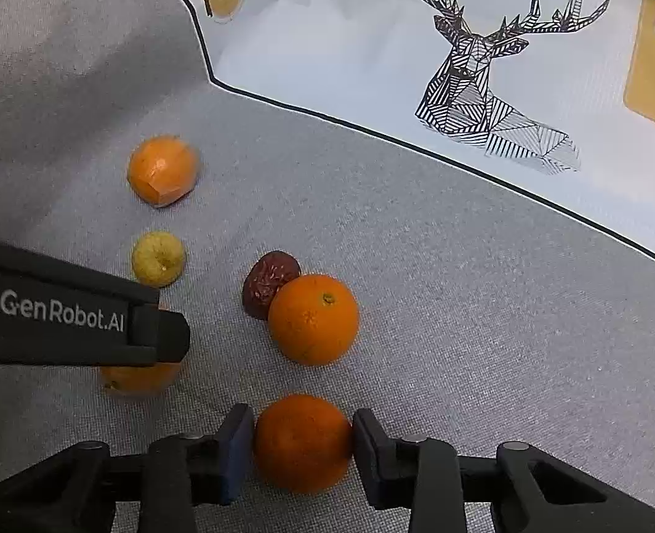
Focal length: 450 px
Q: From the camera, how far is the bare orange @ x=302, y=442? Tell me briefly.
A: In this image, the depth of the bare orange @ x=302, y=442 is roughly 12.7 cm.
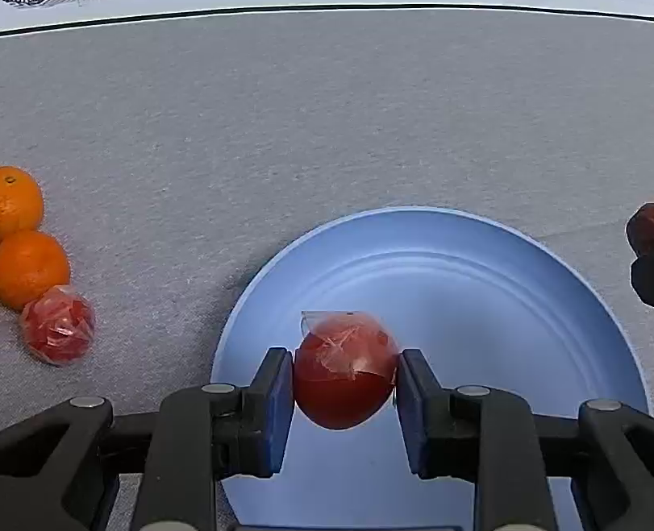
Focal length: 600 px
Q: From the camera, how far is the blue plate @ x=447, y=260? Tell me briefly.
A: In this image, the depth of the blue plate @ x=447, y=260 is roughly 29.4 cm.
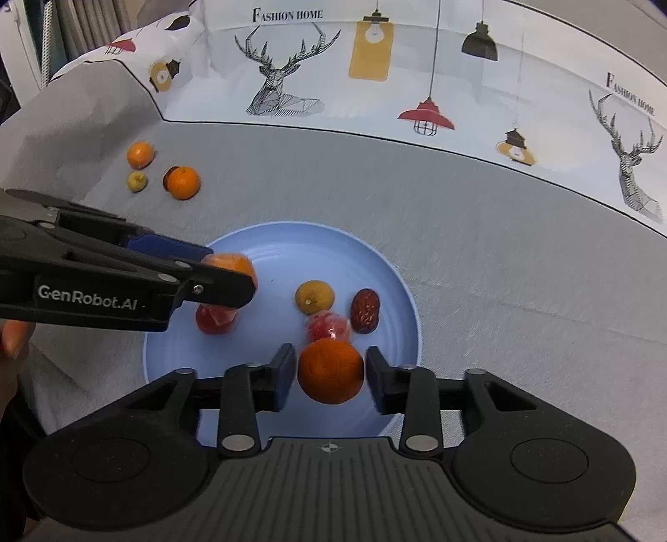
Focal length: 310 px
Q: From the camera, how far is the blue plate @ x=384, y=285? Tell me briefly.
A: In this image, the depth of the blue plate @ x=384, y=285 is roughly 23.5 cm.
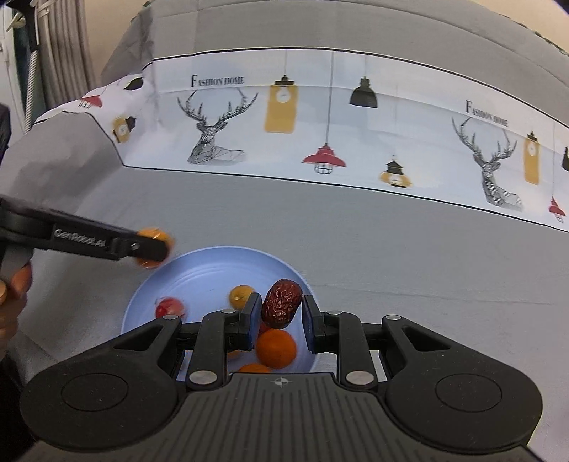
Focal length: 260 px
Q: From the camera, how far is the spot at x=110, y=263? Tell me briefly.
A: In this image, the depth of the spot at x=110, y=263 is roughly 31.5 cm.
